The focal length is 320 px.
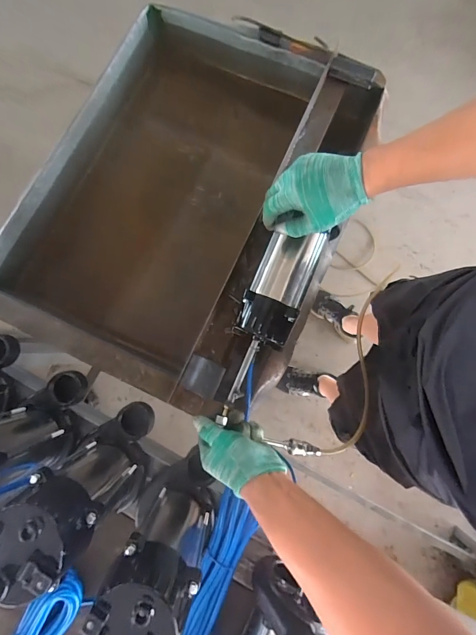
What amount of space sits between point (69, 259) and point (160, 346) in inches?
12.13

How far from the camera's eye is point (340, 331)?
127.2 cm

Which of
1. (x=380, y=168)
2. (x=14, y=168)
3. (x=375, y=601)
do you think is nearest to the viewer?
(x=375, y=601)

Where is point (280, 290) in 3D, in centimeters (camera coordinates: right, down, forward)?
(6.4, -4.3, 48.4)

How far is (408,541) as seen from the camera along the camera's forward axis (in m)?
1.254

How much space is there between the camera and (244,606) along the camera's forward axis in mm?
521

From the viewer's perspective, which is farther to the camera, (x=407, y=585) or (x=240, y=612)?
(x=240, y=612)

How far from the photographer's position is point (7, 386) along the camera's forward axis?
1.775 feet

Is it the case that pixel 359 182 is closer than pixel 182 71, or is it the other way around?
pixel 359 182

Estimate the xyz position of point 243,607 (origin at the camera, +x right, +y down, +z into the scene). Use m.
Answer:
(0.008, 0.434, 0.520)

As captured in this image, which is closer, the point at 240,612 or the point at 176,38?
the point at 240,612

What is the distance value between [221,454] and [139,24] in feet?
2.850

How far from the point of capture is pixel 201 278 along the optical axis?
32.11 inches

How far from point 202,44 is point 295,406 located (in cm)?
121.0

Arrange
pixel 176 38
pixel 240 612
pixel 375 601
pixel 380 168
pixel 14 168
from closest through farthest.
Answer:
pixel 375 601
pixel 380 168
pixel 240 612
pixel 176 38
pixel 14 168

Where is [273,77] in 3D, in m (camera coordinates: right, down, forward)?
(0.081, -0.562, 0.702)

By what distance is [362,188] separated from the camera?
37.5 cm

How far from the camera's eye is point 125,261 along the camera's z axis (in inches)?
31.00

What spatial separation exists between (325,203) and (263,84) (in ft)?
1.784

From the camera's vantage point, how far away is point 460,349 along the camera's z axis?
32.2cm

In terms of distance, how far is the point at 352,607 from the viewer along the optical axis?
0.309 metres

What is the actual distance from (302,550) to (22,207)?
71.2 cm

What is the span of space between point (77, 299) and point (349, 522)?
1.228 metres
